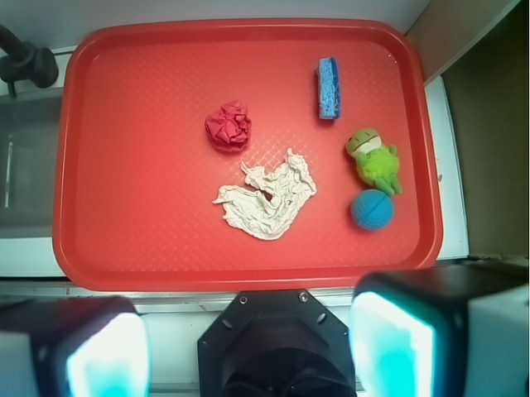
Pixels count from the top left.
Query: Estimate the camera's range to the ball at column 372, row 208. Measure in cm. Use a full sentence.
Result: Looking through the camera, the ball at column 372, row 208 is about 26.0 cm away.
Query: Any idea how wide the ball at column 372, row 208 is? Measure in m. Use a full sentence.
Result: The estimated width of the ball at column 372, row 208 is 0.040 m.
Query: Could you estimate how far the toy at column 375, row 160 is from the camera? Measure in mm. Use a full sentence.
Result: Looking through the camera, the toy at column 375, row 160 is about 270 mm away.
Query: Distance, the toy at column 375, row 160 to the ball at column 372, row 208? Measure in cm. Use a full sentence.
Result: In the real scene, the toy at column 375, row 160 and the ball at column 372, row 208 are separated by 5.0 cm, point to point.
